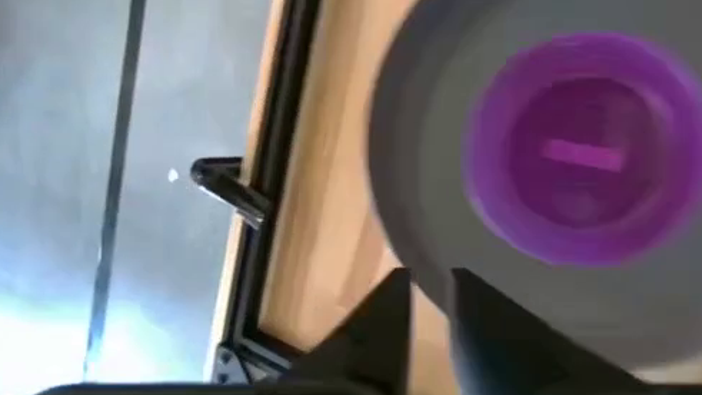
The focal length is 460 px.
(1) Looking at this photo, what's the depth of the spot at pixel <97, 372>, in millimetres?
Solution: Depth: 1865 millimetres.
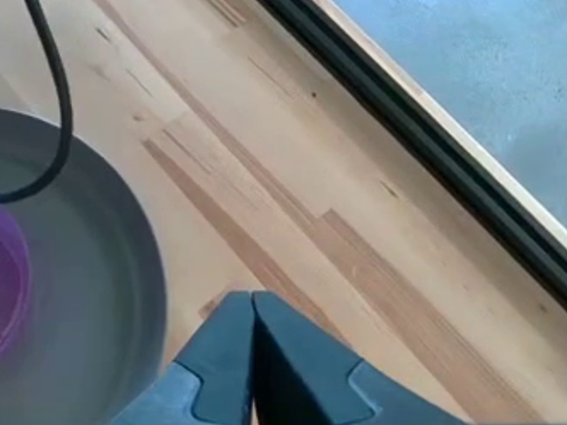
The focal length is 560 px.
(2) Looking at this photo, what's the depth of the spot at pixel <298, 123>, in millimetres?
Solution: Depth: 403 millimetres.
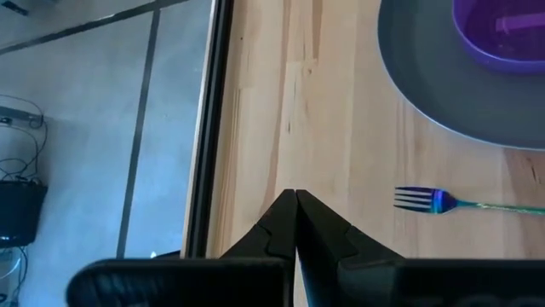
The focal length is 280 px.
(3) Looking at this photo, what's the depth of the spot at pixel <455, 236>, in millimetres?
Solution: Depth: 253 millimetres.
